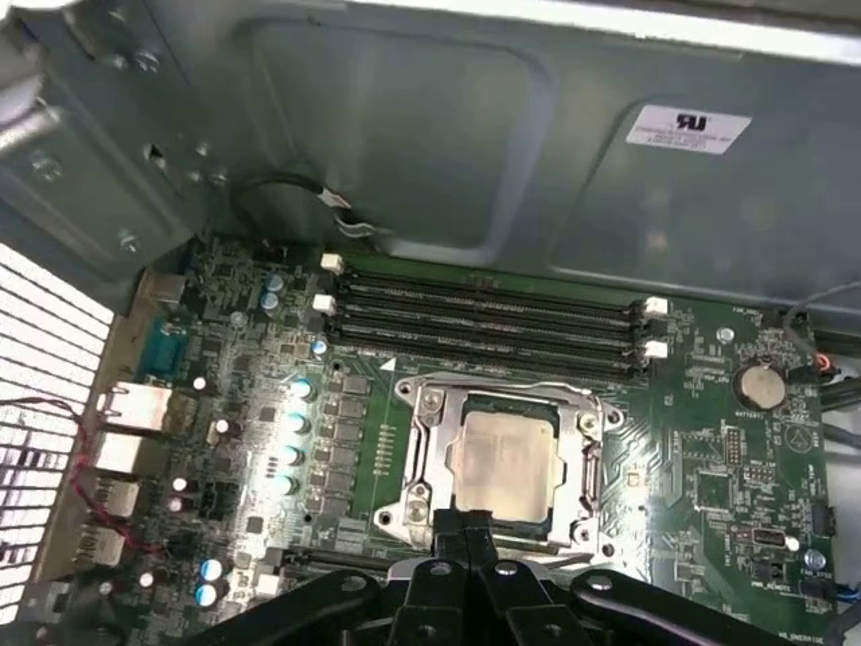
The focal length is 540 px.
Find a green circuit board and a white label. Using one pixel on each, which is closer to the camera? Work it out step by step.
Green circuit board: at (704, 471), depth ≈ 23.3 cm
White label: at (662, 127), depth ≈ 15.4 cm
Compare the depths: 15.4 < 23.3
Closer to the camera: white label
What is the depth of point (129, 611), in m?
0.211
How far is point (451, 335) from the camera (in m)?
0.247
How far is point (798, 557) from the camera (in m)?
0.223
